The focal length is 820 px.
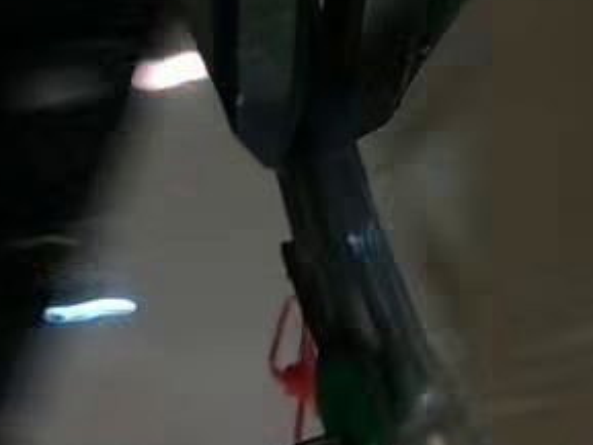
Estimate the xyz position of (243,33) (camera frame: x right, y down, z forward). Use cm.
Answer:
(-0.5, -1.8, 8.0)

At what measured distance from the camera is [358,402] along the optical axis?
101 mm

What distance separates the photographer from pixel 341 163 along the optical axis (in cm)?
9.8

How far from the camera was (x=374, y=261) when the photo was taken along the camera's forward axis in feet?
0.33

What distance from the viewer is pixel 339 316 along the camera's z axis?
0.334ft

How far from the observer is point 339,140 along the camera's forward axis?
0.315ft

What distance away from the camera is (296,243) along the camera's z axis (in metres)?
0.10

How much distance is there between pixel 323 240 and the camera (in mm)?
102

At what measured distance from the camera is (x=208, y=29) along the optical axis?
80mm

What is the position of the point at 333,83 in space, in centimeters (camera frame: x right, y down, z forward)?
(0.4, -1.5, 9.0)

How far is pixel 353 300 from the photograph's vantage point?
0.332 ft
